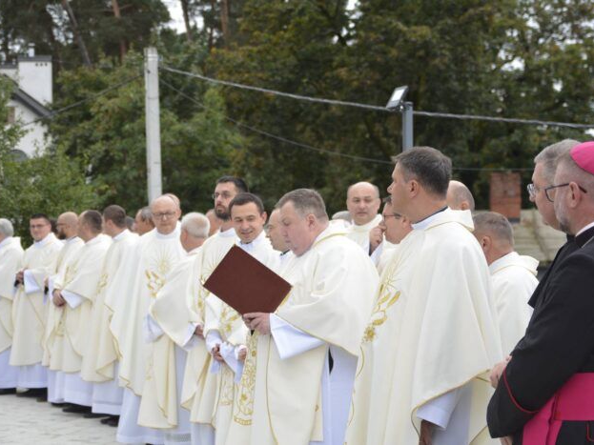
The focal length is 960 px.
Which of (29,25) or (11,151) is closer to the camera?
(11,151)

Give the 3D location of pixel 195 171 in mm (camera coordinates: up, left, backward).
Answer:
(1609, 3217, -30408)

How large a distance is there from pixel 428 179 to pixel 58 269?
26.9 feet

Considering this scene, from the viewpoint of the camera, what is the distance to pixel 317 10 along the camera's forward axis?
27.5 metres

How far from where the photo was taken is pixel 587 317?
3.24 metres

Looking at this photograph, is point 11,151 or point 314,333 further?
point 11,151

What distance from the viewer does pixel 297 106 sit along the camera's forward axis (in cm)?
2761

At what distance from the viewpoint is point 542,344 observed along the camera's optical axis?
3.34 m

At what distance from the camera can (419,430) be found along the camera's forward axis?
14.3ft

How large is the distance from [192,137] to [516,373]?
1026 inches

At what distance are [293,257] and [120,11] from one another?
3373 cm

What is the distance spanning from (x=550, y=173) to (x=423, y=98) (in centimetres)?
2254

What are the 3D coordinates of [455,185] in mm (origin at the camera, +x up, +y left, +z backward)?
(239, -1018, -6153)

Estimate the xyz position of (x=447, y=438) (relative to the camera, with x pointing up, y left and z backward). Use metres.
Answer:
(-1.01, -0.70, -4.47)

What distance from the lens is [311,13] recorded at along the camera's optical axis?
27315mm

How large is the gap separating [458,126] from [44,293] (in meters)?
16.8

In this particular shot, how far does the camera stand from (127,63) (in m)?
30.5

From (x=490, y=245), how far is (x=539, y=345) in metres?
2.26

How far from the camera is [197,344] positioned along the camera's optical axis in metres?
7.79

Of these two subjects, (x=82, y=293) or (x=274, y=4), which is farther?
(x=274, y=4)

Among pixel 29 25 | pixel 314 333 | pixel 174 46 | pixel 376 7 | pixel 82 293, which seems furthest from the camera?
pixel 29 25

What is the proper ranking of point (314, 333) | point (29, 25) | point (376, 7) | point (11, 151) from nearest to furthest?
point (314, 333) → point (11, 151) → point (376, 7) → point (29, 25)

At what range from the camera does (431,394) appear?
4.27 m
